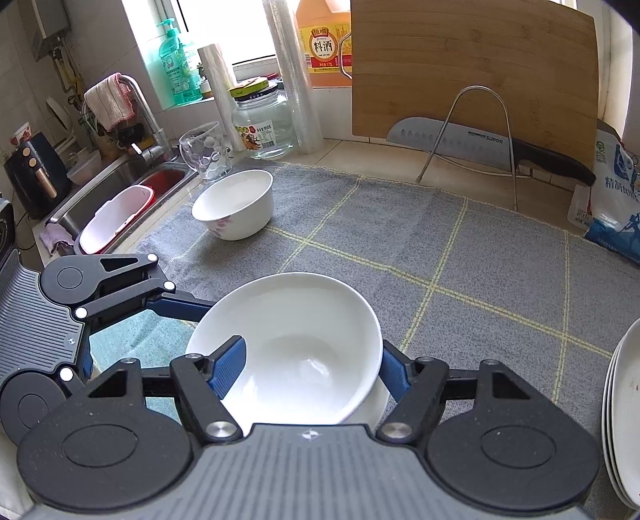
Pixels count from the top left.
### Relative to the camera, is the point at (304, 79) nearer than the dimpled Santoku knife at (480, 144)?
No

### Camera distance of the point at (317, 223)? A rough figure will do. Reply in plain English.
372 mm or so.

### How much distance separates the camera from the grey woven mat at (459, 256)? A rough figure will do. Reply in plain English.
291 mm from the camera.

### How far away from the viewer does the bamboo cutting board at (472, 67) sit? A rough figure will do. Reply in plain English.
It's about 268 mm away.

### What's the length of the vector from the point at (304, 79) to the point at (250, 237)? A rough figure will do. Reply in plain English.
Close to 284 mm.

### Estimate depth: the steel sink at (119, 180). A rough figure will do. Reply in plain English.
Maybe 894 mm.

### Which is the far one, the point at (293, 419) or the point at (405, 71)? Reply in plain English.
The point at (405, 71) is the more distant one.

